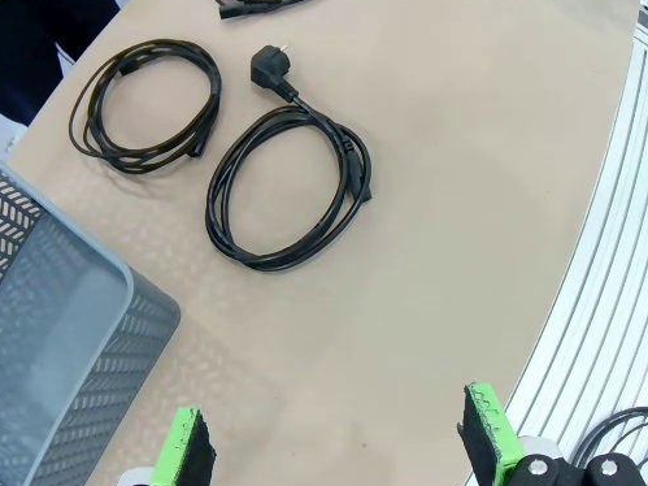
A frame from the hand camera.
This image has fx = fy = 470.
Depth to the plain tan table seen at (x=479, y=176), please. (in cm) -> 43.9
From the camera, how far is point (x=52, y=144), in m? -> 0.468
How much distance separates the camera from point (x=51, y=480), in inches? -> 11.6
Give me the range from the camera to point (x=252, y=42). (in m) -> 0.488
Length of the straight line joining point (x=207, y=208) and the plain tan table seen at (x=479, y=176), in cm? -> 26.3
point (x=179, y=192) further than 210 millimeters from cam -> Yes.
